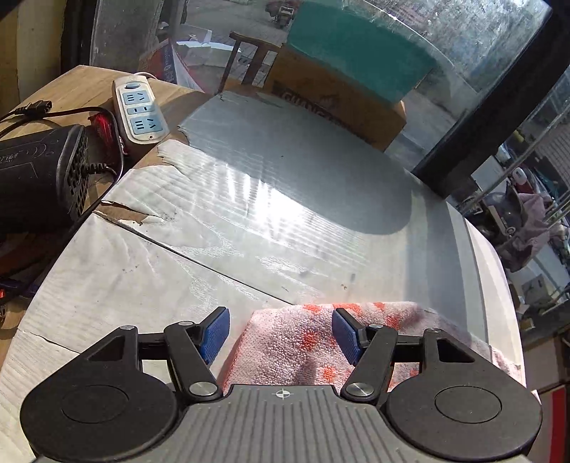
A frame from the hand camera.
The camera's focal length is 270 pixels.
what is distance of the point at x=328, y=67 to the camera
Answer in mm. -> 417 millimeters.
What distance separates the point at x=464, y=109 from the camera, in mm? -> 355 millimeters.
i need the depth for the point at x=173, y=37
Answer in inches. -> 13.0 inches.
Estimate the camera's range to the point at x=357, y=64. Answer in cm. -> 38.2 centimeters.
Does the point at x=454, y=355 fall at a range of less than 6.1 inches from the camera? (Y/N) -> Y.
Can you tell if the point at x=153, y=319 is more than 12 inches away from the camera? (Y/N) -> N.
